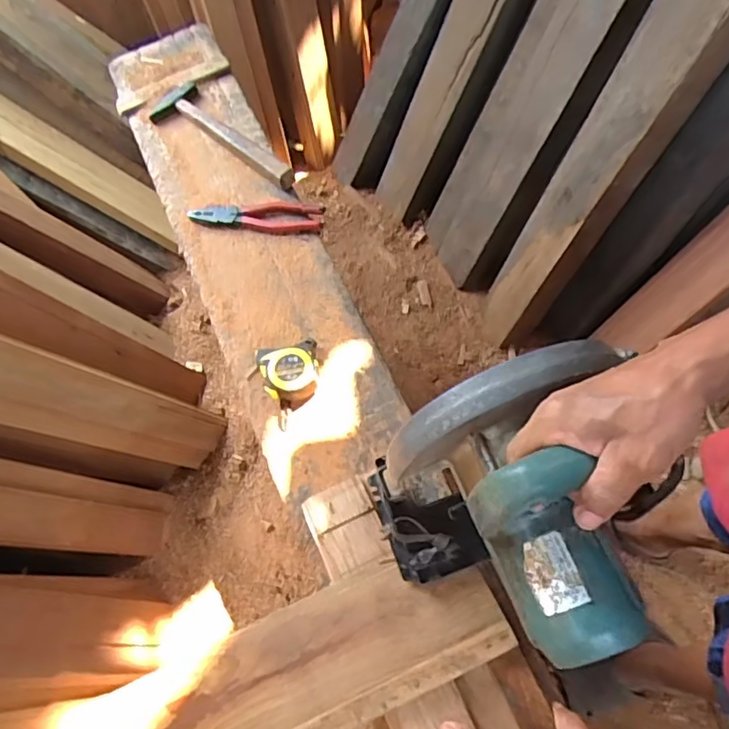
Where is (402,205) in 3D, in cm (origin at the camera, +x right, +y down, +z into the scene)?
(9.1, -37.9, 136.8)

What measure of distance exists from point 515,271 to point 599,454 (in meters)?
0.842

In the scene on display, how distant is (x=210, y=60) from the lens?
2.951ft

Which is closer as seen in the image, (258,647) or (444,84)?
(258,647)

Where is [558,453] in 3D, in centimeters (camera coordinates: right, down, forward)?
(12.4, 5.7, 36.7)

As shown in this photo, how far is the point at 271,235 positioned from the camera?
790 mm

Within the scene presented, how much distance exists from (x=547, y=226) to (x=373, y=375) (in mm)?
557

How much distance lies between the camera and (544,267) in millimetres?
1092

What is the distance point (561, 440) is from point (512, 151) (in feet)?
2.806

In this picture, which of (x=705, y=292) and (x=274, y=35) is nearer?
(x=705, y=292)

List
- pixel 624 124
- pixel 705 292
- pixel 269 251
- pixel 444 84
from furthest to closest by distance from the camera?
pixel 444 84 → pixel 705 292 → pixel 624 124 → pixel 269 251

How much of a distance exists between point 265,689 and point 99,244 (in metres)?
0.937

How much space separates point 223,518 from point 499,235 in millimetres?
802

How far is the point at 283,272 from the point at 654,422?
1.767 ft

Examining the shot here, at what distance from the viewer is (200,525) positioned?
94.5cm

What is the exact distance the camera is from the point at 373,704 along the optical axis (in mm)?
507

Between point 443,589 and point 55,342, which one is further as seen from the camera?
point 55,342

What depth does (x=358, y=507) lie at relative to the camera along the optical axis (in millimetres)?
589

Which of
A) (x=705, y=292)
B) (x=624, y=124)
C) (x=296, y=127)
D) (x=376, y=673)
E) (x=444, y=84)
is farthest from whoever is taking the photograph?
(x=296, y=127)

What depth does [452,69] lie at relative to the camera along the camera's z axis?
44.87 inches

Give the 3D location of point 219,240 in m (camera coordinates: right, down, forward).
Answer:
(-0.200, -0.172, 0.794)

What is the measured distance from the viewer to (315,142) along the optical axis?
56.41 inches

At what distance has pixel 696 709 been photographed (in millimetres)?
1030
